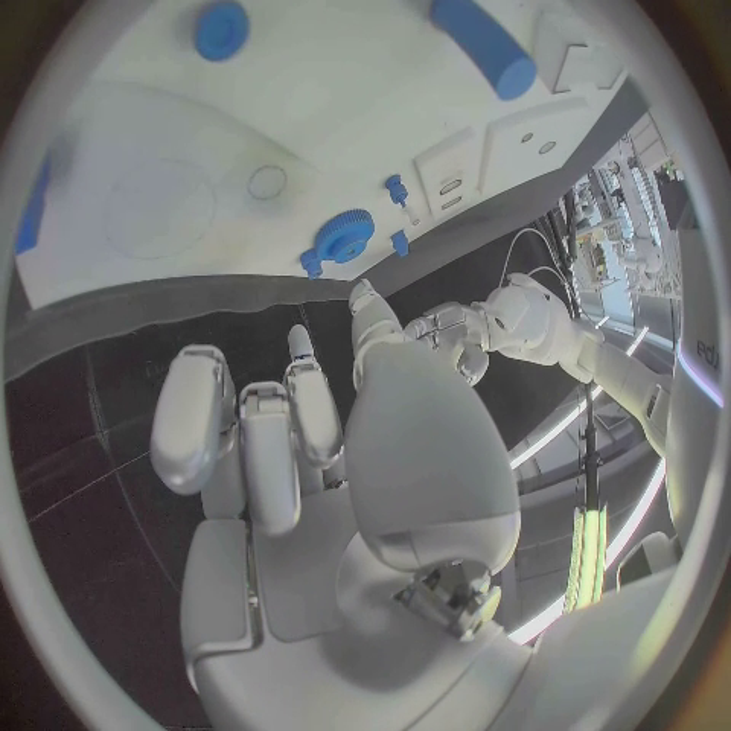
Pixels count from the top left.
Say how much deeper the spot at pixel [367, 207] sits than the spot at pixel [294, 178]. (Unit: millimetres) 66 mm.
Estimate, in the real 3D scene, the distance from the spot at pixel [443, 172] to the spot at pixel [465, 323]. (Unit: millimetres) 148 mm.
dist the spot at pixel [367, 207] to the spot at pixel [513, 185] in millimetres? 220 mm.
Guess how far the spot at pixel [465, 323] is from the lens. (Unit: millimetres) 237 mm.
For the spot at pixel [427, 178] and the spot at pixel [513, 185], whose distance to the camera is larger? The spot at pixel [513, 185].
Is the separation between the spot at pixel [241, 247] and the camera under 84 mm? True or false? False.
